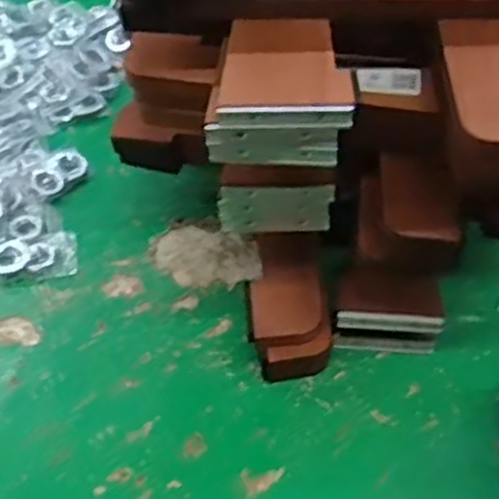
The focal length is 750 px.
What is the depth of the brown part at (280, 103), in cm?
48.0
